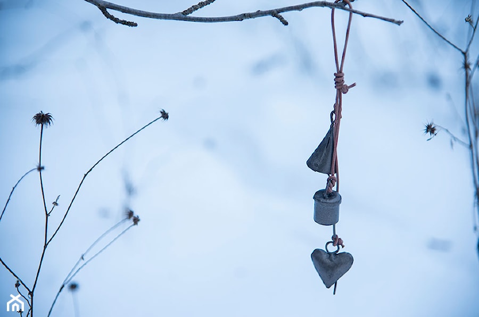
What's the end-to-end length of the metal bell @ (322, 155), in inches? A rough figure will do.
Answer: around 2 inches
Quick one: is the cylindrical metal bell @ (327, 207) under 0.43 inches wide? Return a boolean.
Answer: false
